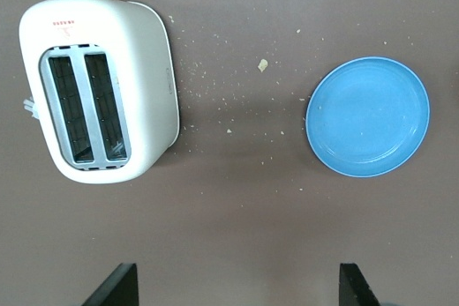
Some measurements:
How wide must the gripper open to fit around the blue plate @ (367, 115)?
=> 20 cm.
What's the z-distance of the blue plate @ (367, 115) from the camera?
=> 56 cm.
